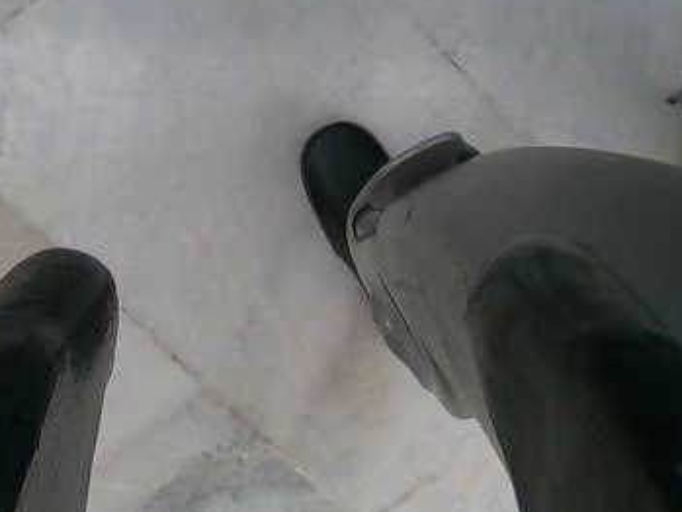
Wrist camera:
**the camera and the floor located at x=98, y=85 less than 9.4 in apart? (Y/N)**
N

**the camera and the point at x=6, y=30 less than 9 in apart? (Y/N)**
N

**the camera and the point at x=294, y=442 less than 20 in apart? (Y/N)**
N

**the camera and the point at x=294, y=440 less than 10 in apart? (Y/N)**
N

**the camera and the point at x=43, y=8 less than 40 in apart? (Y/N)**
Y

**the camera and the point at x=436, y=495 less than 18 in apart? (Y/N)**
N

